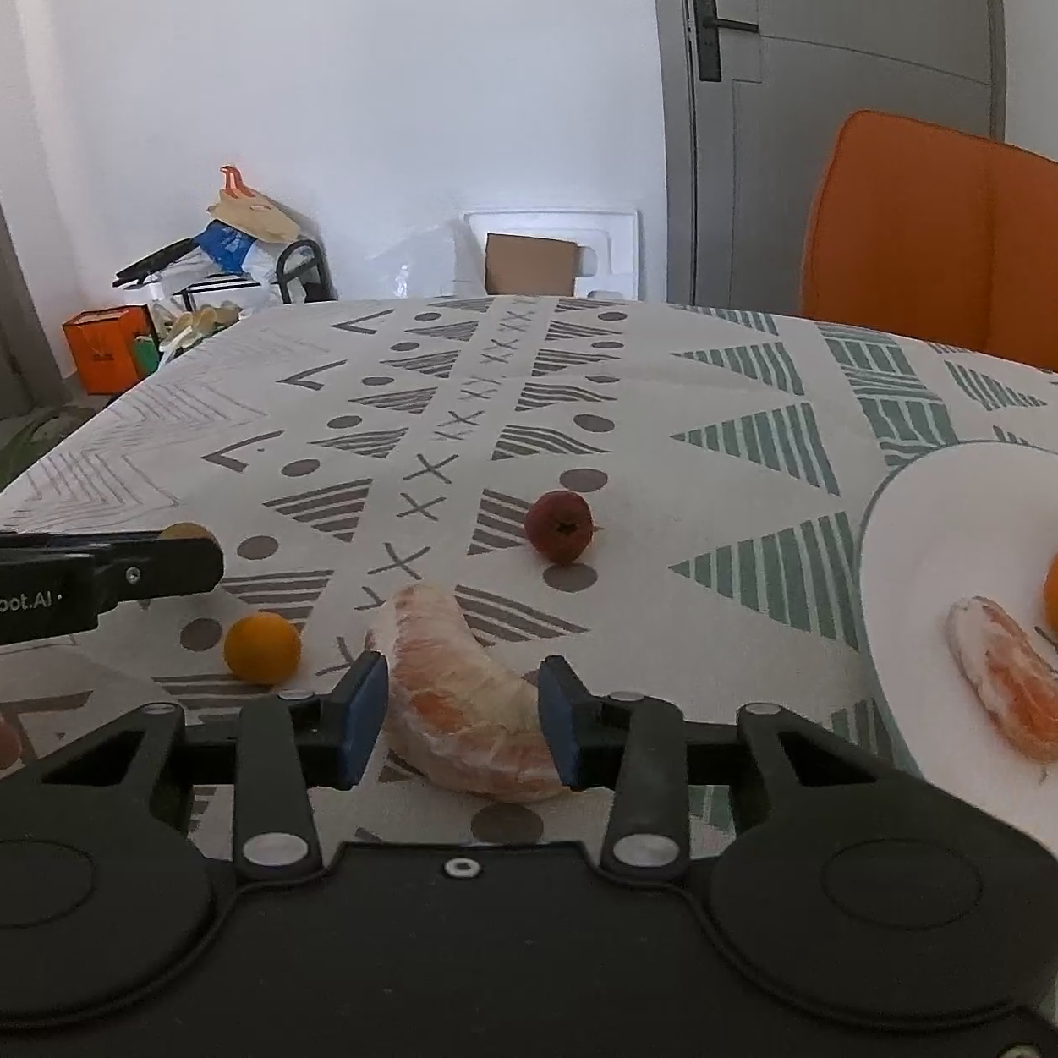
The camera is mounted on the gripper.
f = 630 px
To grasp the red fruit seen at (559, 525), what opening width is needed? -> approximately 2.4 centimetres
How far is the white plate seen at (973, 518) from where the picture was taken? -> approximately 17.5 centimetres
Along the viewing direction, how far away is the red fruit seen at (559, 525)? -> approximately 21.6 centimetres
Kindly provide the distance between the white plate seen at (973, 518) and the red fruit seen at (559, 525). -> approximately 15.8 centimetres
